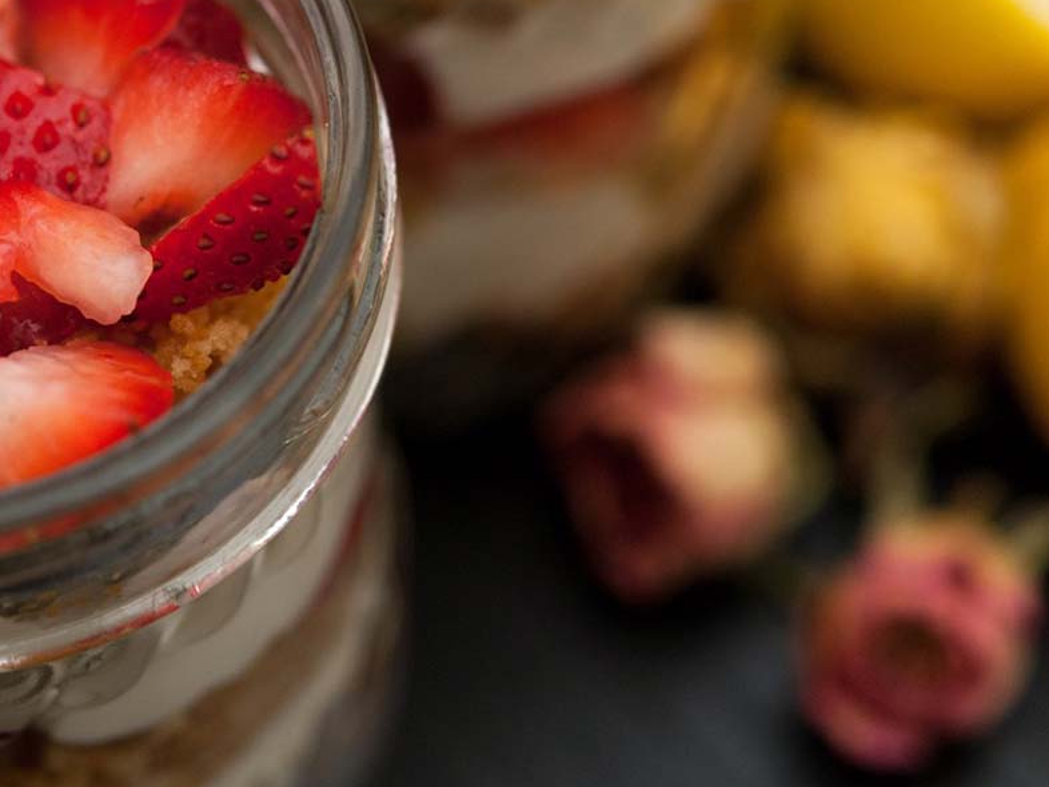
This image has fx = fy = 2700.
**Let's figure out how wide the dried rose bud located at (677, 452) is. Measure in centimeters. Number only.**
3

**Depth to the dried rose bud located at (677, 452), please. Measure in centimeters. Number only.**
29

